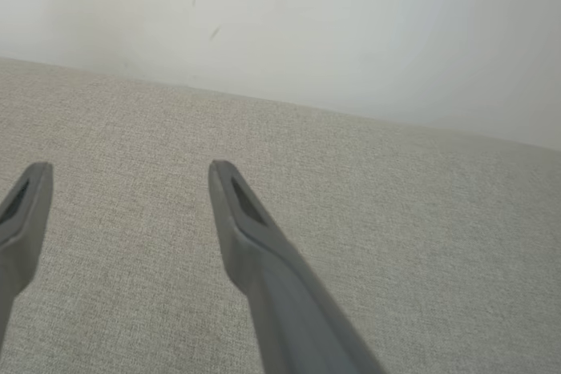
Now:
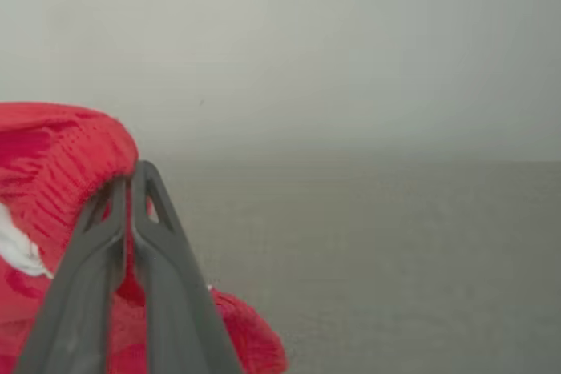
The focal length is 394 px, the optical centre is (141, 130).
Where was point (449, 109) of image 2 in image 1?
[441, 66]
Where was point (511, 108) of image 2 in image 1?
[498, 75]
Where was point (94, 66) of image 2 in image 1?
out of view
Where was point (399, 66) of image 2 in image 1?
[408, 12]
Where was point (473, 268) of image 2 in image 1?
[472, 197]
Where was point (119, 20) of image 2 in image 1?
out of view
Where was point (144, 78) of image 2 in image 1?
out of view
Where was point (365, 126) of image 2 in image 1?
[357, 72]
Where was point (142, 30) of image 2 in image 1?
out of view
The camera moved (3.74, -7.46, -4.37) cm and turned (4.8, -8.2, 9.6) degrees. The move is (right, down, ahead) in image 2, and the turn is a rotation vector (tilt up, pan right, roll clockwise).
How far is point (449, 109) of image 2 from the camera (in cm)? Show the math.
Same point in image 1: (441, 66)
Lens distortion: too large to triangulate
Depth by eye ≈ 43.5 cm
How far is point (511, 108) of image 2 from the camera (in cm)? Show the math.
Same point in image 1: (498, 75)
Lens distortion: too large to triangulate
Depth by eye ≈ 41.4 cm
